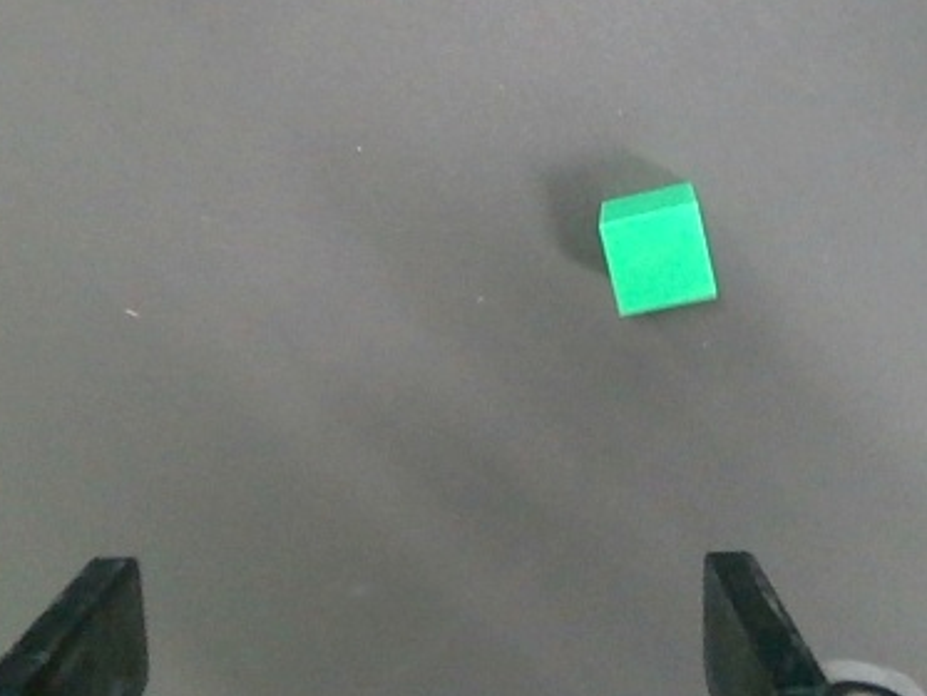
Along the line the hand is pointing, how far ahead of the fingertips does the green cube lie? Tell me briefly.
Something like 187 millimetres.
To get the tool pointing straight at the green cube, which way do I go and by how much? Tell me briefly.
Move 70 millimetres to the right and 54 millimetres up to align with the green cube.
